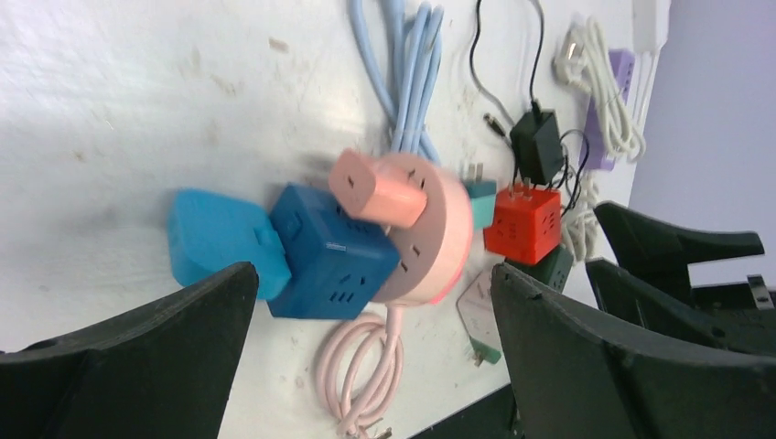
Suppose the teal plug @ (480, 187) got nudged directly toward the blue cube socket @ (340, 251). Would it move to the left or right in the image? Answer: left
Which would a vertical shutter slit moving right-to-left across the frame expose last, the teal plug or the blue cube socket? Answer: the blue cube socket
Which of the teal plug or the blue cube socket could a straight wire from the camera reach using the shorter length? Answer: the blue cube socket
